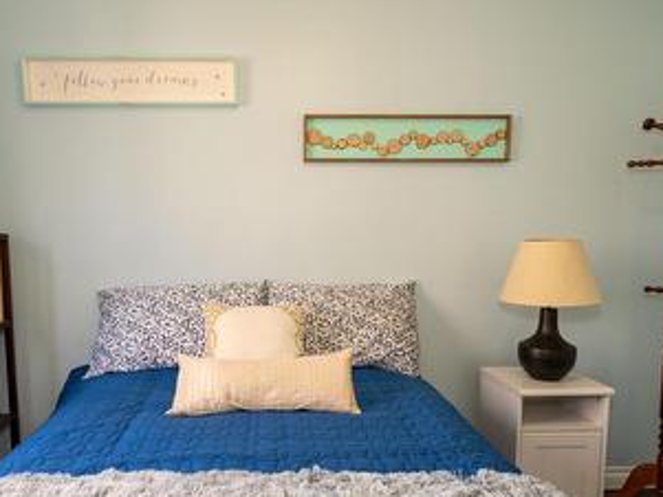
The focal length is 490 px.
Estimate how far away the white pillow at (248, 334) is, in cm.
180.8
